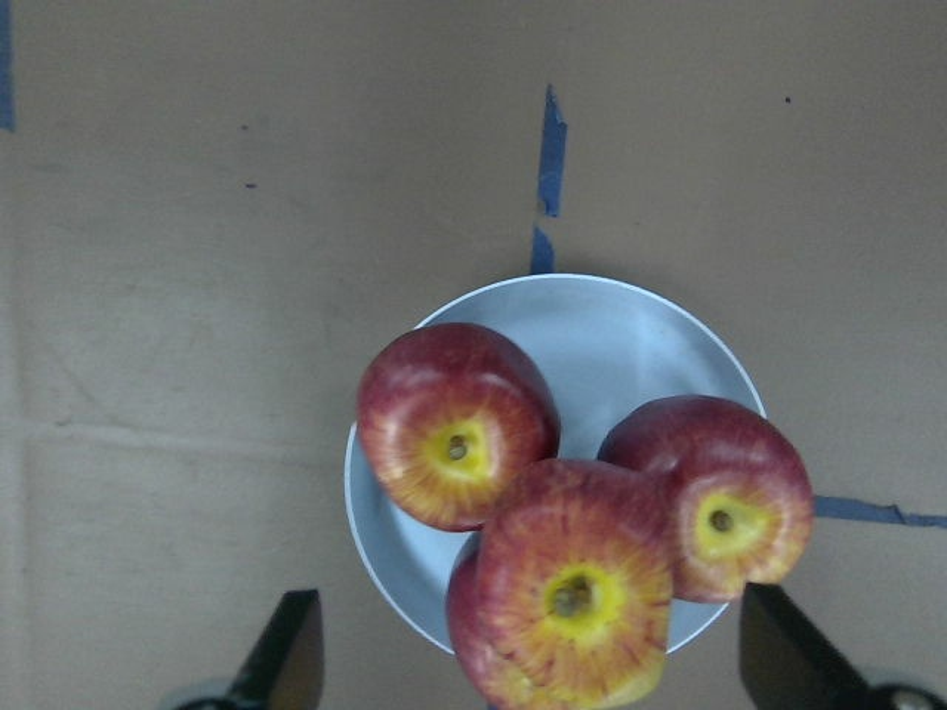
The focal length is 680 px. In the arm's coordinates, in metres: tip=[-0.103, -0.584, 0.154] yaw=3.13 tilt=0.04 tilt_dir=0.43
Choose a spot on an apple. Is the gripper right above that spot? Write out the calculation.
Apple: pixel (573, 590)
Where the gripper would land: (524, 551)
Offset right in the image ≈ 0.013 m
Offset up in the image ≈ -0.013 m
Image right, in the arm's axes = (cos(yaw), sin(yaw)) = (cos(3.13), sin(3.13)) = (-1.000, 0.012)
Image up, in the arm's axes = (-sin(yaw), cos(yaw)) = (-0.012, -1.000)
Move = offset right × image right + offset up × image up = 0.013 × (-1.000, 0.012) + (-0.013) × (-0.012, -1.000) = (-0.013, 0.013) m
New position = tip + move = (-0.103, -0.584) + (-0.013, 0.013) = (-0.116, -0.571) m
Length of the move = √((-0.013)² + 0.013²) = 0.018 m
Lined up (within 0.02 m)? 0.018 < 0.02, so yes
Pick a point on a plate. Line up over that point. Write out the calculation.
Plate: pixel (622, 348)
Where the gripper would land: (524, 551)
Offset right in the image ≈ 0.045 m
Offset up in the image ≈ 0.047 m
Image right, in the arm's axes = (cos(yaw), sin(yaw)) = (cos(3.13), sin(3.13)) = (-1.000, 0.012)
Image up, in the arm's axes = (-sin(yaw), cos(yaw)) = (-0.012, -1.000)
Move = offset right × image right + offset up × image up = 0.045 × (-1.000, 0.012) + 0.047 × (-0.012, -1.000) = (-0.046, -0.046) m
New position = tip + move = (-0.103, -0.584) + (-0.046, -0.046) = (-0.149, -0.630) m
Length of the move = √((-0.046)² + (-0.046)²) = 0.065 m
Lined up to begin with (within 0.02 m)? 0.065 ≥ 0.02, so no
